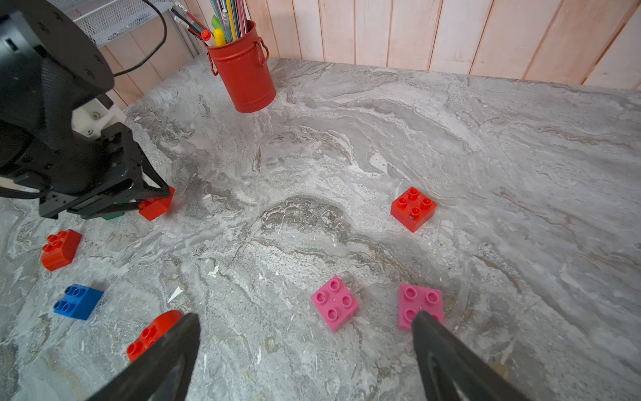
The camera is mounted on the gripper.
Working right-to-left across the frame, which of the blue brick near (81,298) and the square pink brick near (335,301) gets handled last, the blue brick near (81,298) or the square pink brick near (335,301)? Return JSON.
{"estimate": "the blue brick"}
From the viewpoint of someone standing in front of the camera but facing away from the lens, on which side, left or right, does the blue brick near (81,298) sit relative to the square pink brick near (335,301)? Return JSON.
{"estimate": "left"}
